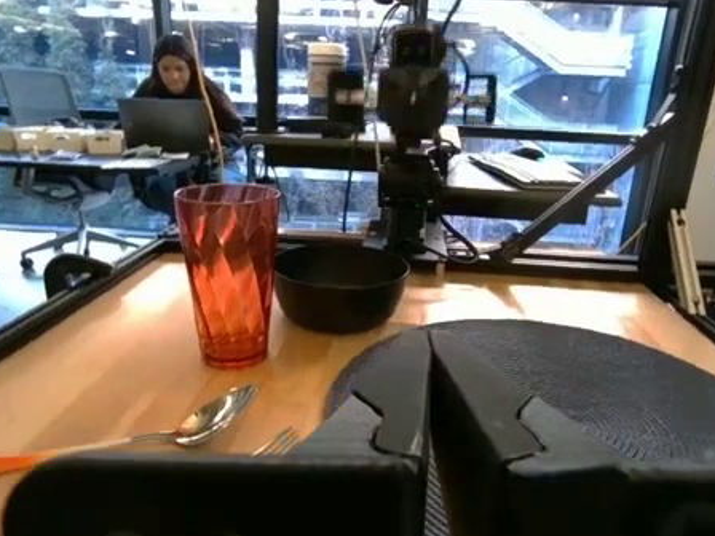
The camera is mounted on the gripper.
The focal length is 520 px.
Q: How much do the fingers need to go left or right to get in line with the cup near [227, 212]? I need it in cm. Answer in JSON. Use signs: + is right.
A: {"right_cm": -13}
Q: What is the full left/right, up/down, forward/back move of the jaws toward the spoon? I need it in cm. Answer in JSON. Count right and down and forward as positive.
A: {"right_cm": -13, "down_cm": 18, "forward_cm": 22}
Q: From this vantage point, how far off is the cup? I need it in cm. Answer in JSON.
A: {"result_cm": 43}
